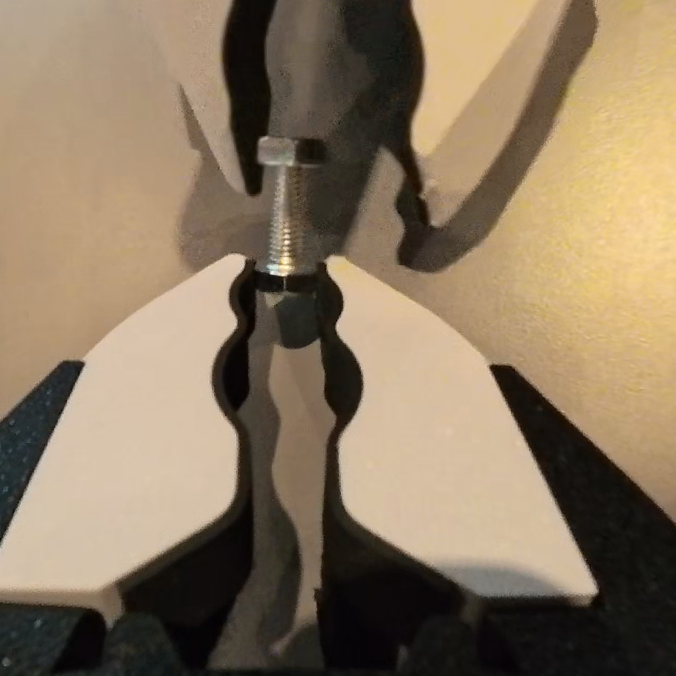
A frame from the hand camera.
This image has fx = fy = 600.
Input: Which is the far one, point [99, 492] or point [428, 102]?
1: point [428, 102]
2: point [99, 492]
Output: 1
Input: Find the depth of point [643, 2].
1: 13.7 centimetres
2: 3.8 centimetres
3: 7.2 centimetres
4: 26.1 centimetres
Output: 1
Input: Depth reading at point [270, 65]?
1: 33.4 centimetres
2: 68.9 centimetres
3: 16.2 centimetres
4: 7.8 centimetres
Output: 3
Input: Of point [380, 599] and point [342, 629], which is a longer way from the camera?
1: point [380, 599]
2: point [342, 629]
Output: 2
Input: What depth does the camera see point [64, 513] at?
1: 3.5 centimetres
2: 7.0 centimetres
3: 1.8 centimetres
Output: 2
